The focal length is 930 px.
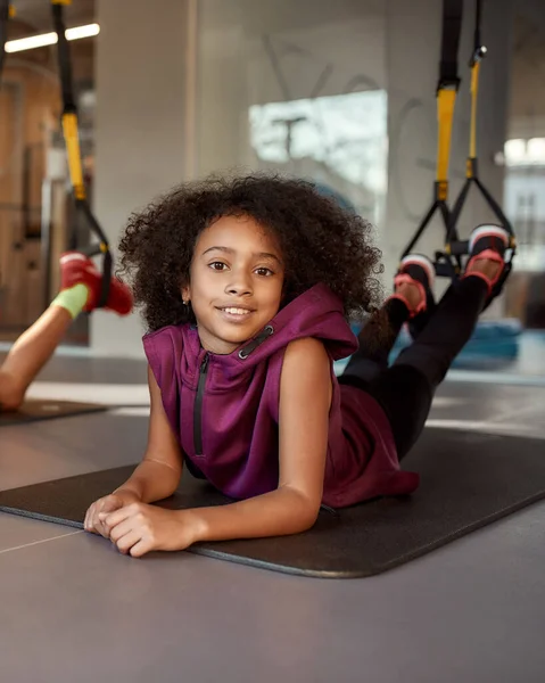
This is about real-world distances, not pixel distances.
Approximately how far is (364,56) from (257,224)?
3.33 m

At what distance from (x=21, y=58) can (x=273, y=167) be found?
7.64 ft

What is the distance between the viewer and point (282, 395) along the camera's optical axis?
55.9 inches

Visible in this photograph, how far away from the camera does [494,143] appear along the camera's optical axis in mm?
4176

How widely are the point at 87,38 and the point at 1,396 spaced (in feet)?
12.0

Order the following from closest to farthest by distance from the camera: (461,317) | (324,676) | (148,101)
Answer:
(324,676)
(461,317)
(148,101)

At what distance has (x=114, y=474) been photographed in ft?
6.40

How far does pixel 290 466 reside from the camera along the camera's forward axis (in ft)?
4.56

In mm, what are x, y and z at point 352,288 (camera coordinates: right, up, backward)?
(134, 89, -1572)

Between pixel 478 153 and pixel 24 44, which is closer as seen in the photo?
pixel 478 153

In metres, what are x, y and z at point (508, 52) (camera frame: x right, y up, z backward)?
(1.05, 1.28, -4.16)

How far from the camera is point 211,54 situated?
5.23m

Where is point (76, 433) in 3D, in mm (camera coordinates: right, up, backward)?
(-544, -255, -2598)

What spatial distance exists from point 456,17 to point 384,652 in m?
1.87

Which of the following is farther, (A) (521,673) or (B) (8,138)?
(B) (8,138)

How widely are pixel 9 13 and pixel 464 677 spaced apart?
2130 mm

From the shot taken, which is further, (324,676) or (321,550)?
(321,550)

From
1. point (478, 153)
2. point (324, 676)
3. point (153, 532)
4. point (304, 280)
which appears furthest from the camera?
point (478, 153)

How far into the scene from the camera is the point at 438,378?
2.13 metres

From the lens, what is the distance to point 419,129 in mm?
4430

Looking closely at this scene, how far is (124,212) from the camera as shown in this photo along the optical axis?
561 cm

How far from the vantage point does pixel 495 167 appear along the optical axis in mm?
4199

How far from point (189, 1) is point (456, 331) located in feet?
12.1
